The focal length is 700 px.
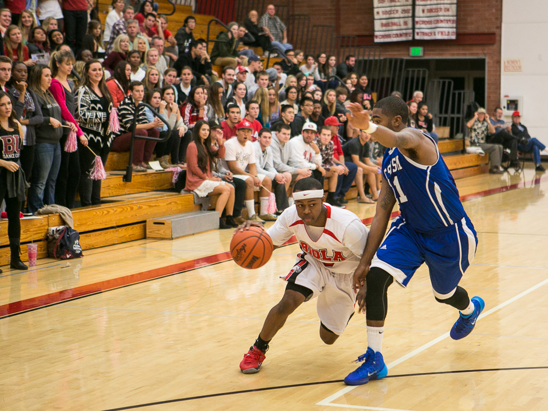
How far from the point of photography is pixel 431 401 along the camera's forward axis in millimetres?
3588

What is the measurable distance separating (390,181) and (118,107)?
616 centimetres

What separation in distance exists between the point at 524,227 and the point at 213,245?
14.1ft

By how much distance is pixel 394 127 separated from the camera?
154 inches

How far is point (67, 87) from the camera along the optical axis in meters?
8.21

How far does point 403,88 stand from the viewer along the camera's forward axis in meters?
20.9

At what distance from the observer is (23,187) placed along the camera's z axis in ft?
22.7

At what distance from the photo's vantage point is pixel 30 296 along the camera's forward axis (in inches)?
234

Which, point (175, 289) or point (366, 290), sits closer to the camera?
point (366, 290)

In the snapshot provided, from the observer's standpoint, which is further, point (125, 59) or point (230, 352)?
point (125, 59)

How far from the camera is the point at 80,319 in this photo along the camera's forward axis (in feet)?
17.4

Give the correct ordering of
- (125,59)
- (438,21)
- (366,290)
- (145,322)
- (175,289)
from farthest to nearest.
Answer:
1. (438,21)
2. (125,59)
3. (175,289)
4. (145,322)
5. (366,290)

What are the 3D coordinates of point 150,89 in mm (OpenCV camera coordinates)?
(-1785, -1681, 10221)

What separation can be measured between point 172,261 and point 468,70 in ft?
52.4

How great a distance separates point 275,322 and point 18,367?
62.0 inches

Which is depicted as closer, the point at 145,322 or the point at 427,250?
the point at 427,250

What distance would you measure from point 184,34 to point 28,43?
441cm

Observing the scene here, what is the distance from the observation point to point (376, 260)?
3.99 meters

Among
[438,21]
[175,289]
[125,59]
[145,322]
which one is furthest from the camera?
[438,21]

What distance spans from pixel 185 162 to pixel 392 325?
620 cm

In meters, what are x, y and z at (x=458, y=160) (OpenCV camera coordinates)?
(4.39, -1.07, 16.72)

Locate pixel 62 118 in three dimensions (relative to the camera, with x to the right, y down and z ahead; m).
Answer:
(-2.38, -0.98, 7.97)

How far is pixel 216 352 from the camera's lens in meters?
4.48
